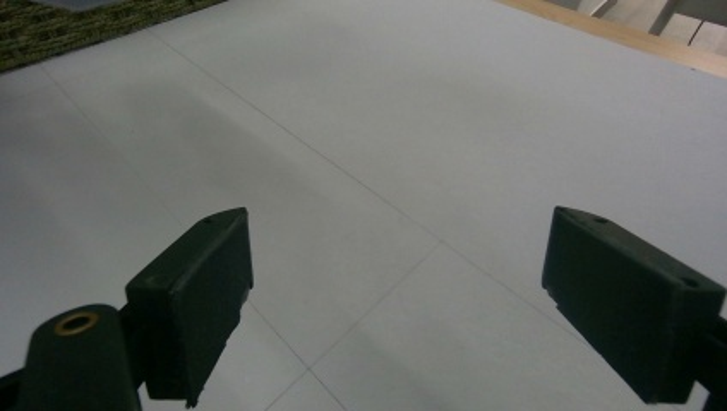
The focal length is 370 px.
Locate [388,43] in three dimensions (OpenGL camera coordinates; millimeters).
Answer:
(23, 147, -340)

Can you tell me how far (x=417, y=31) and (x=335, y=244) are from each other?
25.4 centimetres

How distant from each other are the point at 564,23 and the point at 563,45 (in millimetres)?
104

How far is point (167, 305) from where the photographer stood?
6.2 cm

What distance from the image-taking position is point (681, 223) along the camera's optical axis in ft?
0.697

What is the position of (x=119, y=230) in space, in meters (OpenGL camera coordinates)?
(-0.134, -0.014, -0.203)

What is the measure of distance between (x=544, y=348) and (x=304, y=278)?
116 mm

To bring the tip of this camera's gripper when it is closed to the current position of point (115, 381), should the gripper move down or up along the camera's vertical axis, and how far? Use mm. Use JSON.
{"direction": "down", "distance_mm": 16}

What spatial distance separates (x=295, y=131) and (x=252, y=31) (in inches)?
6.12

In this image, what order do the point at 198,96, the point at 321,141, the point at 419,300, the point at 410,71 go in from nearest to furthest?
the point at 419,300
the point at 321,141
the point at 198,96
the point at 410,71

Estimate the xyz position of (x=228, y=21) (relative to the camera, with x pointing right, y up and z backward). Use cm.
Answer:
(-13.1, 18.0, -36.3)

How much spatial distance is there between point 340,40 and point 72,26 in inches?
8.84

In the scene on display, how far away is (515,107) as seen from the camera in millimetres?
282

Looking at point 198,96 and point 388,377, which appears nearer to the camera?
point 388,377

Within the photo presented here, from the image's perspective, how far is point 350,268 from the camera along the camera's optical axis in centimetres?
19.2

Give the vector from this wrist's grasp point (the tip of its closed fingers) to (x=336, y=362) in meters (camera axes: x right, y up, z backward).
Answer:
(-0.020, -0.062, -0.049)

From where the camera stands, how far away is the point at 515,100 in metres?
0.288

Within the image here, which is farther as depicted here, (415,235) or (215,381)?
(415,235)

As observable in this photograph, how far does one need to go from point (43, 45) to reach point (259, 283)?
0.295 m

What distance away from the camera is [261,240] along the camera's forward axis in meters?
0.201

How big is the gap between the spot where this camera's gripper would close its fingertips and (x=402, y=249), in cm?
8.9

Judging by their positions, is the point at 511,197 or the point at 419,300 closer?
the point at 419,300

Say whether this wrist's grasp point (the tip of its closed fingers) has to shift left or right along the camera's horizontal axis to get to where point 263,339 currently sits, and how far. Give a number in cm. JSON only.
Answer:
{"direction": "left", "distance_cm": 5.4}

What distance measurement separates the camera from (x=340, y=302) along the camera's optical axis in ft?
0.589

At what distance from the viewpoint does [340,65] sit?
1.031 ft

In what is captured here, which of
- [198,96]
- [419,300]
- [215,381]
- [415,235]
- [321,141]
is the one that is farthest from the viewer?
[198,96]

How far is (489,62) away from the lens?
12.70 inches
